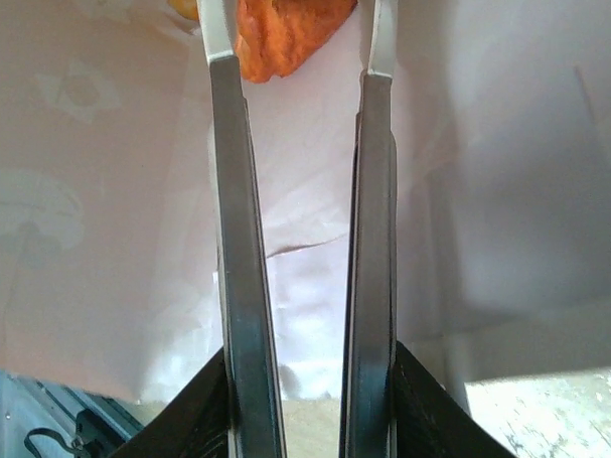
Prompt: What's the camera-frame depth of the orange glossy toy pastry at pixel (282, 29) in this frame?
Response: 19.0 cm

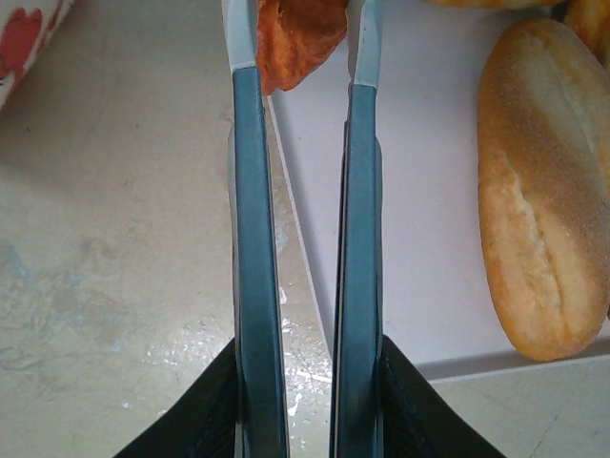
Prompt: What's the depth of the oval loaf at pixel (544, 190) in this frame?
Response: 19.4 cm

